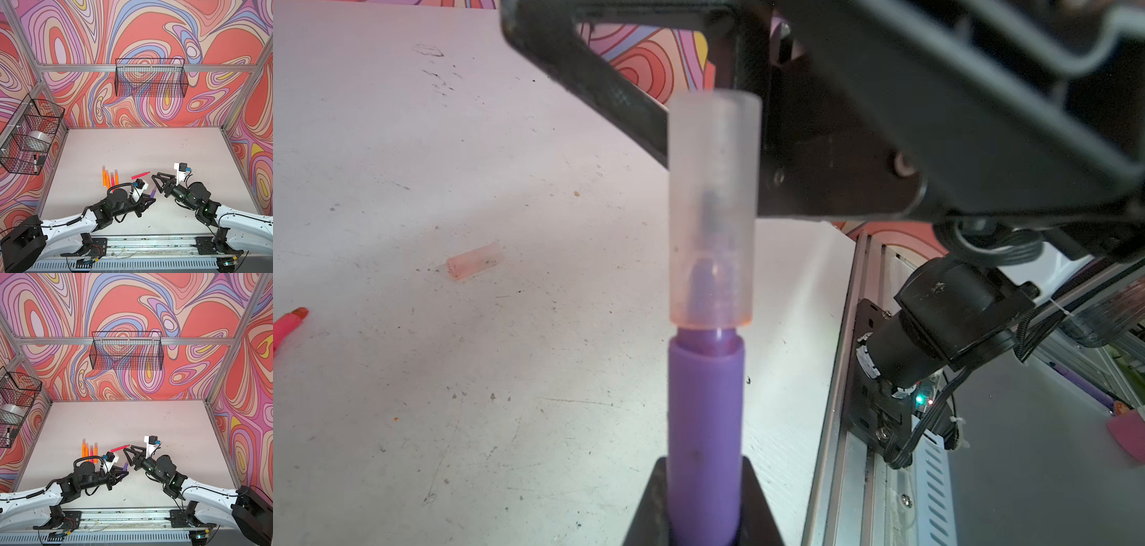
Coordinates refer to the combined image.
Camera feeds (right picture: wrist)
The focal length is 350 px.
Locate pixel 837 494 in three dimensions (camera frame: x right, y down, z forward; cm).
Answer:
(10.2, 16.5, 27.9)

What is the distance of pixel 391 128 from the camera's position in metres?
0.32

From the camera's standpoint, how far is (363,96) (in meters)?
0.33

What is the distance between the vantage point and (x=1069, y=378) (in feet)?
1.96

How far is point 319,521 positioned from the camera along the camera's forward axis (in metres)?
0.15

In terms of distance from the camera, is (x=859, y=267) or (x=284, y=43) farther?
(x=859, y=267)

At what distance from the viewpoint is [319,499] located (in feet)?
0.52

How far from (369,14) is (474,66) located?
0.12 metres

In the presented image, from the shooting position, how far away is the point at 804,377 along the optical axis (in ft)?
1.14

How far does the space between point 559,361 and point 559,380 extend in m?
0.01

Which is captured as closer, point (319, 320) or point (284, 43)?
point (319, 320)

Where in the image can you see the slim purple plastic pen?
(704, 417)

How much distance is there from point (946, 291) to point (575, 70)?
1.076 ft

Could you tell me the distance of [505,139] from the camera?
380mm

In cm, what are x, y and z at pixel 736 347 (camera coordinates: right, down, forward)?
(0.5, 1.2, 6.2)

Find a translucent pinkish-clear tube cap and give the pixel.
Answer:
(713, 205)

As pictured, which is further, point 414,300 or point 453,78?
point 453,78

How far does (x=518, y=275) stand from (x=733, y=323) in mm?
269

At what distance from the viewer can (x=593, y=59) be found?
0.265 ft
